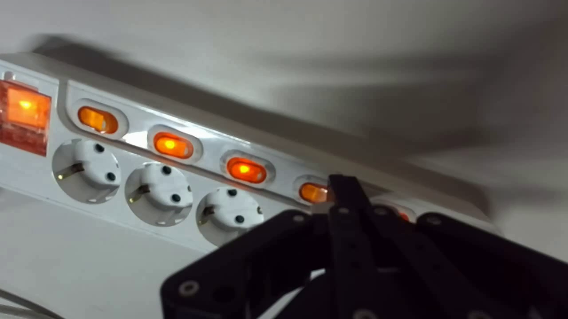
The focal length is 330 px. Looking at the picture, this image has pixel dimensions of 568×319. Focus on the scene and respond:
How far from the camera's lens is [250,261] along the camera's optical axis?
9.7 centimetres

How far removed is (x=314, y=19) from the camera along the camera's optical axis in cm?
18.4

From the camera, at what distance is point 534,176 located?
0.21 metres

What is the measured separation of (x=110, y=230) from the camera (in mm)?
239

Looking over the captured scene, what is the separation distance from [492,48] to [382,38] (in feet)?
0.20

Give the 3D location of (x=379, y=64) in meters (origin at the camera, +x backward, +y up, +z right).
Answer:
(-0.190, 0.057, 0.055)

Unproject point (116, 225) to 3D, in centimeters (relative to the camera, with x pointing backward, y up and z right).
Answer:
(-23.8, -4.7, -12.4)

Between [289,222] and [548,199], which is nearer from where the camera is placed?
[289,222]

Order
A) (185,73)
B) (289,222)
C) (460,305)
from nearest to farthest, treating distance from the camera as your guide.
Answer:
(460,305), (289,222), (185,73)

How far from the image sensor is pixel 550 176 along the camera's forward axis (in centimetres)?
20.5

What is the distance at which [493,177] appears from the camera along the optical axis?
20.8 centimetres

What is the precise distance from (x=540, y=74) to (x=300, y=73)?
137 millimetres

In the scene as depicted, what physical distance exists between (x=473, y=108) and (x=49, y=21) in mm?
259

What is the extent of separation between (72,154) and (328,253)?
0.16m

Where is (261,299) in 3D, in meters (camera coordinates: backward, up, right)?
(-0.103, -0.044, -0.008)

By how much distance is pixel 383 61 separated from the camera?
18.9cm

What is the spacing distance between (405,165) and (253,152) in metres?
0.10

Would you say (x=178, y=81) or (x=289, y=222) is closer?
(x=289, y=222)

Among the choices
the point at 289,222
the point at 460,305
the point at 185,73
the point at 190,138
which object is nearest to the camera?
the point at 460,305

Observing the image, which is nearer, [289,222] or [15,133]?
[289,222]

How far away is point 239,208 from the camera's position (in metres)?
0.20

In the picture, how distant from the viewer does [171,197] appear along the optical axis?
0.20m

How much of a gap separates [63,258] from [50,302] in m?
0.05
